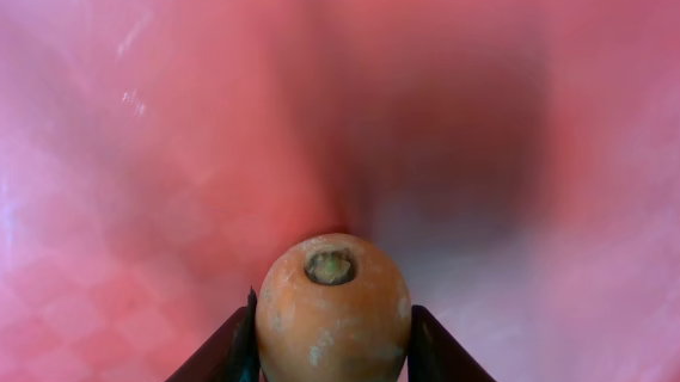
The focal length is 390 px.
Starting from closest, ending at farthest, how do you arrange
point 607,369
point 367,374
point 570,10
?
point 367,374, point 570,10, point 607,369

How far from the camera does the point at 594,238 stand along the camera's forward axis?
0.137m

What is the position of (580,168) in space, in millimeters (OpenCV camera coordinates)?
(76, -7, 123)

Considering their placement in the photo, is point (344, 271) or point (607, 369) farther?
point (607, 369)

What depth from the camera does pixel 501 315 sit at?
0.461 feet

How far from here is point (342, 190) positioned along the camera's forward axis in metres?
0.105

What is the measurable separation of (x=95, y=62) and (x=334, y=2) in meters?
0.052

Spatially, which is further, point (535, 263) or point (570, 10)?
point (535, 263)

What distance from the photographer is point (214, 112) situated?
0.293 ft

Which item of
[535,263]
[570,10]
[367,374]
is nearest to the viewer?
[367,374]

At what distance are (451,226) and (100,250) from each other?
9.6cm

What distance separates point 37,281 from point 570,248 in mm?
161

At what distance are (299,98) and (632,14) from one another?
3.73 inches

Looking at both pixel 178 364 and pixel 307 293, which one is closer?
pixel 307 293

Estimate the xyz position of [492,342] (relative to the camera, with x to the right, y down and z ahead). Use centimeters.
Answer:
(5.7, 5.7, 14.5)

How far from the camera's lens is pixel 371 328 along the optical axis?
7.9 cm

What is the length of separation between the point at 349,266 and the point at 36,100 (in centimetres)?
7.5

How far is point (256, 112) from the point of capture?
91 millimetres

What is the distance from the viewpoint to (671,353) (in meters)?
0.178

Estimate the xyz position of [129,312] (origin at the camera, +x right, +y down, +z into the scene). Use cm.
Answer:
(-5.7, 3.3, 10.3)

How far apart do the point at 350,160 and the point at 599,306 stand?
123 millimetres

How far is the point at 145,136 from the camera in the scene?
87 mm

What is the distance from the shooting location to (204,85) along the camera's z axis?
0.283ft
